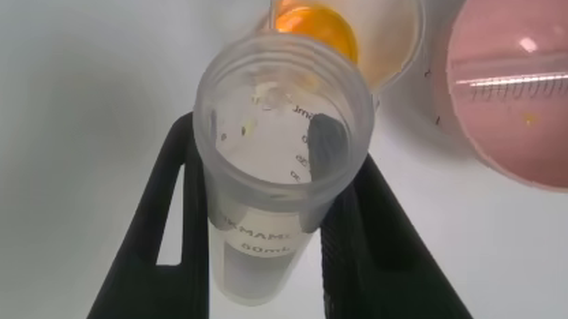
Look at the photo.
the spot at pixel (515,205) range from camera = 36 centimetres
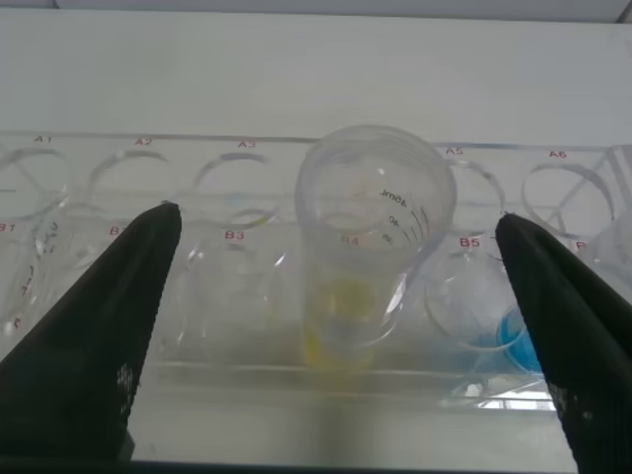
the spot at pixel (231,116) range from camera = 25 centimetres
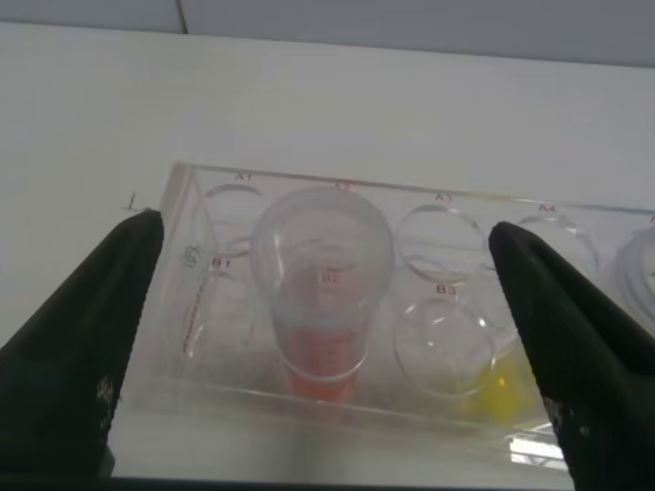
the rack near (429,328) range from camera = 19 centimetres
